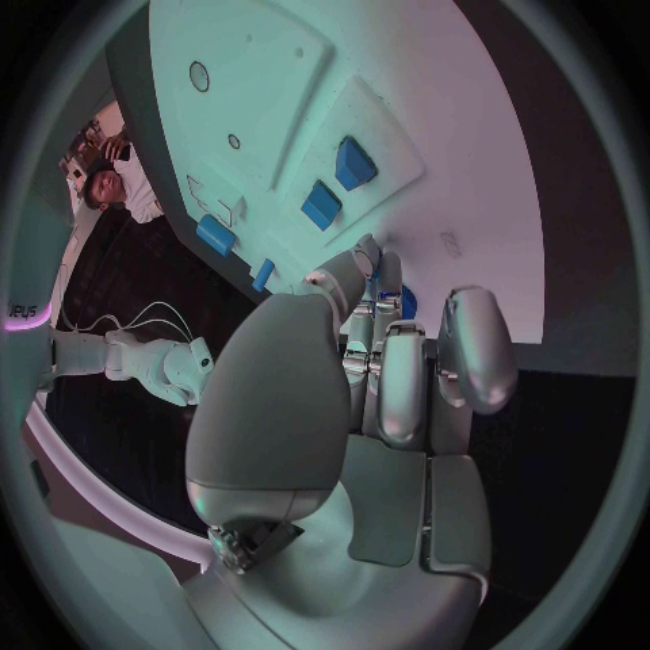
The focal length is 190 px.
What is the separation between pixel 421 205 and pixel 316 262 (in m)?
0.139

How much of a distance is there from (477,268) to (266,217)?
20.7 centimetres

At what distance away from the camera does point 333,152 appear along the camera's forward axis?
88 mm

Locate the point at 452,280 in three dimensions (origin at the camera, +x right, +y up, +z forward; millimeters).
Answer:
(100, 28, 122)

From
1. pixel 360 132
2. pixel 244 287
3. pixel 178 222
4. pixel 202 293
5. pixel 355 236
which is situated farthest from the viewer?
pixel 202 293

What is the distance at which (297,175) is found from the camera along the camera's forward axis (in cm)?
11.4

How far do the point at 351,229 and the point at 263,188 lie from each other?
0.278 feet

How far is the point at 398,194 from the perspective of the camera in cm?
9.7

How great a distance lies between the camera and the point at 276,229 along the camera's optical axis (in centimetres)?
19.8

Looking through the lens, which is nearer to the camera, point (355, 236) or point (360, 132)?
point (360, 132)

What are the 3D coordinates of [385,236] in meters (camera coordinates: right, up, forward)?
(0.045, 0.055, 0.130)

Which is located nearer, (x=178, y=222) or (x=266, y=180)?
(x=266, y=180)

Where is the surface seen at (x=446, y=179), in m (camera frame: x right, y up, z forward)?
(0.064, 0.063, 0.073)

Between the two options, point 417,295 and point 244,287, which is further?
point 244,287

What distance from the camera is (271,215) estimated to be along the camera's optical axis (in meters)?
0.182

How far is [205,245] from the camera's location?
44.2 centimetres

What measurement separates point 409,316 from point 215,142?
0.221 m

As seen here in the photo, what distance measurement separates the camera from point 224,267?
0.522 meters

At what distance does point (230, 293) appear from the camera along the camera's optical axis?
1.277 meters

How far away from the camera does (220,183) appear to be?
0.159 m

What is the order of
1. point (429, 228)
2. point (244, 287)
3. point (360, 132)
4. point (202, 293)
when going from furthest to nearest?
point (202, 293) > point (244, 287) > point (429, 228) > point (360, 132)

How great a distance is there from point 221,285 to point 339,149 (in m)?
1.417
